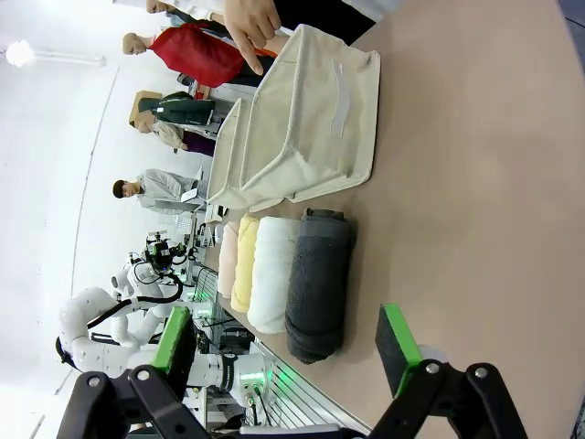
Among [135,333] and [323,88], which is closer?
[323,88]

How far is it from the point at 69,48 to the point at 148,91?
1.501 m

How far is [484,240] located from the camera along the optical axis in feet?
0.874

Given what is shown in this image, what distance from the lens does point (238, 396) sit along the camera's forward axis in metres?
1.003

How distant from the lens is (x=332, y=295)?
1.411 ft

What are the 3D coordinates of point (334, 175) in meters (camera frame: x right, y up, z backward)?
(0.054, 0.069, -0.447)

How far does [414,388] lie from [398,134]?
37.1 cm

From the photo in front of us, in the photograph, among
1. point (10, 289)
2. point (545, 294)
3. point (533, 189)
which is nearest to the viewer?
point (545, 294)

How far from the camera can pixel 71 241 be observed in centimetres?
400.5

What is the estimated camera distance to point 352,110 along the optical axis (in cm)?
45.2

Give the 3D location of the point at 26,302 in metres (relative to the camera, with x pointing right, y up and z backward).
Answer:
(-3.887, -1.106, -3.586)

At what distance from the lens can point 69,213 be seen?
4024 millimetres

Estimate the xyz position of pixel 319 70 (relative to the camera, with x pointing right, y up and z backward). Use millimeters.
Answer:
(34, 211, -418)

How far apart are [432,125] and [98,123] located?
5083 mm

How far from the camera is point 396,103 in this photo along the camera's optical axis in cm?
41.5

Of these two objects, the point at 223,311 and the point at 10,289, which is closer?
the point at 223,311

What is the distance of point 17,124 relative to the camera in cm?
355.7

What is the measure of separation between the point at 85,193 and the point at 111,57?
2.053 m

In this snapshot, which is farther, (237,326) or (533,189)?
(237,326)

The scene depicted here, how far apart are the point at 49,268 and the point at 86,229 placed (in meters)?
0.822

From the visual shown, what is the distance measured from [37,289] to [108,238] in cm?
138.7

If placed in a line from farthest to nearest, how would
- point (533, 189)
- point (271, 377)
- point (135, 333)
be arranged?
point (135, 333), point (271, 377), point (533, 189)

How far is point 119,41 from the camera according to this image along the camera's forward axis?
369.1cm
